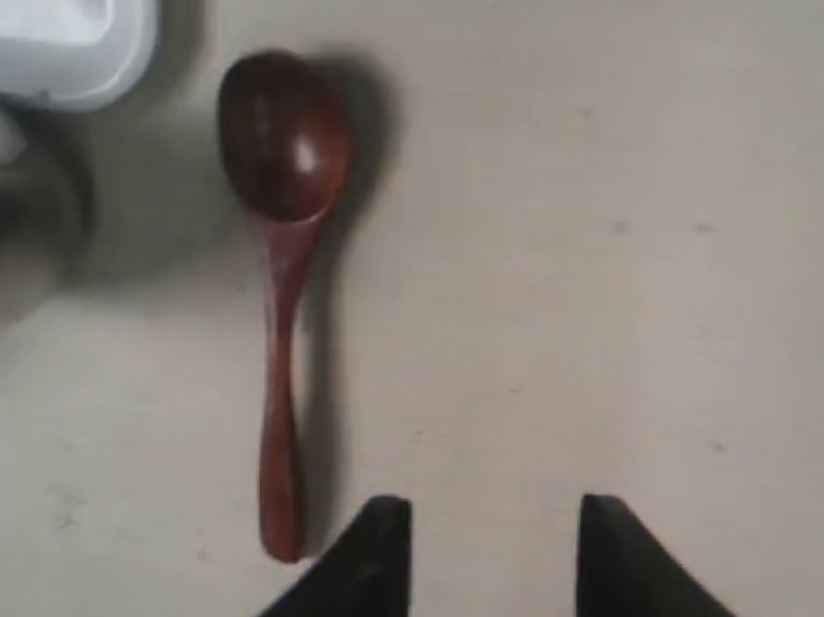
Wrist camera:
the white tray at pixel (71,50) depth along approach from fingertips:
6.3 inches.
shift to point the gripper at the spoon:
Left: 2.4 inches, up: 1.9 inches.
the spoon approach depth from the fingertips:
5.2 inches.
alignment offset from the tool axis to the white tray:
Left: 5.1 inches, up: 2.8 inches.
